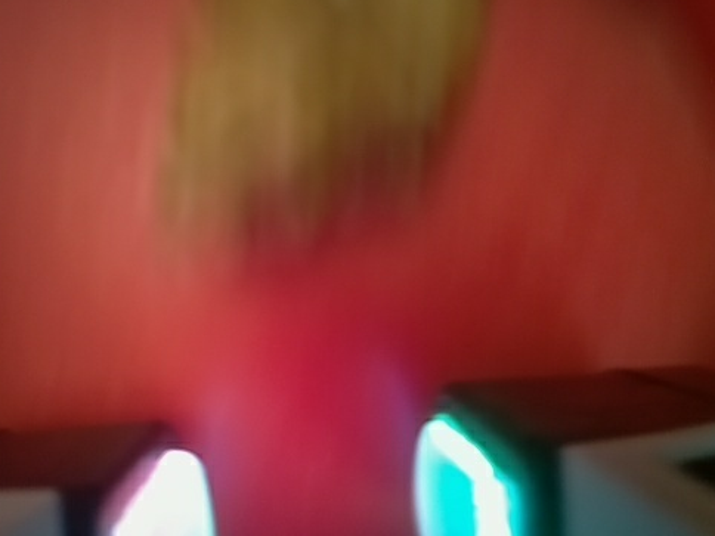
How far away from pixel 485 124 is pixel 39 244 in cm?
7.1

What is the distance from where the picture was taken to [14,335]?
0.067 meters

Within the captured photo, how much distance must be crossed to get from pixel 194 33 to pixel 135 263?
0.120 ft

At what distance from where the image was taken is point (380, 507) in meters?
0.075

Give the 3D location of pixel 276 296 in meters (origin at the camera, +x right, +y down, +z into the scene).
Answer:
(-0.012, 0.004, 0.074)

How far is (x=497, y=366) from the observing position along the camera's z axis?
0.256 ft

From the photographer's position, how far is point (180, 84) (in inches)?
2.84

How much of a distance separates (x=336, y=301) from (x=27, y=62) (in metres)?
0.060

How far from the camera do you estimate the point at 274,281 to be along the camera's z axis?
74 millimetres

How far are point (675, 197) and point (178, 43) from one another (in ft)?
0.277

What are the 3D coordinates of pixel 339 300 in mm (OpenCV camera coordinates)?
(-3, 5, 75)

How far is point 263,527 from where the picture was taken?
0.238ft

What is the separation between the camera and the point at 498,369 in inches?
3.08

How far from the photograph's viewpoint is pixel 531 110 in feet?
0.262

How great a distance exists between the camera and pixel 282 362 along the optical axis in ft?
0.241

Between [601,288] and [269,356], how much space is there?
0.054 metres

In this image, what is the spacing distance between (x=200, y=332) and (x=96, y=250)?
2.0cm

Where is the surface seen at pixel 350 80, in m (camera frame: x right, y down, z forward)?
(-0.001, -0.029, 0.076)
